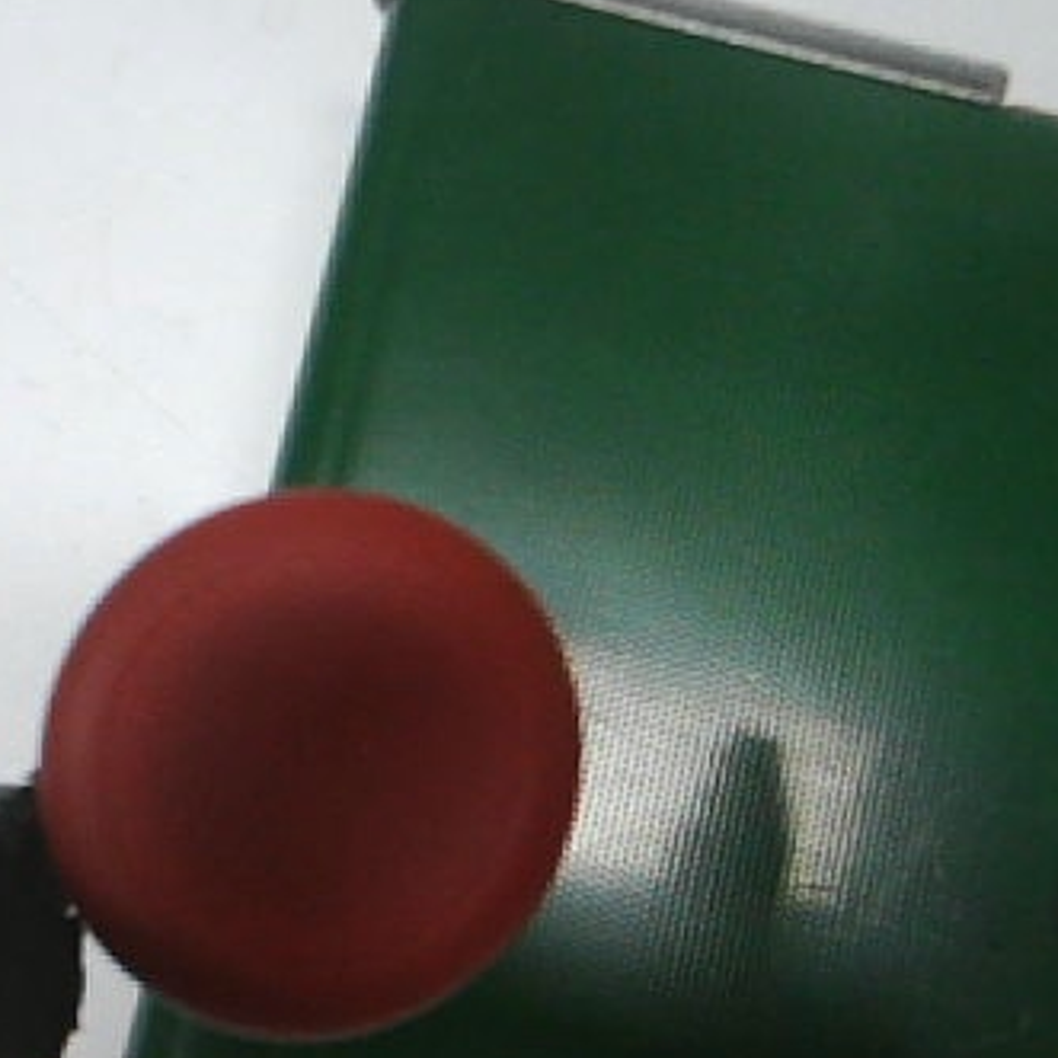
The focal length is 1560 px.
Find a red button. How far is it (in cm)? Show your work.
Position in the image: (311, 746)
Opposite edges: (118, 958), (507, 570)
Apparent size = sqrt((507 - 118)**2 + (958 - 570)**2) = 549 px
Real size ~ 3.8 cm
Depth = focal length * real size / apparent size = 1560 * 3.8 / 549 = 10.8 cm
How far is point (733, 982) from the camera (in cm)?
18.6
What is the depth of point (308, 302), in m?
0.262
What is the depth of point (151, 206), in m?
0.262
